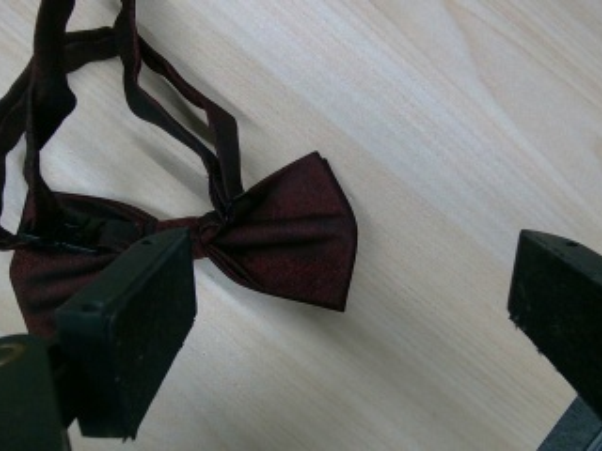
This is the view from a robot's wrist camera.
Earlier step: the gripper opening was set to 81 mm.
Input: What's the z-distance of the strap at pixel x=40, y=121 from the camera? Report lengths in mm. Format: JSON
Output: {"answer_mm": 155}
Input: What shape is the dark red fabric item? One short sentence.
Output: It is shaped like a bow, with two flared ends and a narrow middle.
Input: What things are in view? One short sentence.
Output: A dark red bow tie with its strap, a pale wood-grain surface and dark gripper jaws are in view.
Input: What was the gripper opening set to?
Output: 81 mm
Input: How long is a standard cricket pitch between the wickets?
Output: 22 yards (about 20 m)
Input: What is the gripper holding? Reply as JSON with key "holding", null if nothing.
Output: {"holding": null}
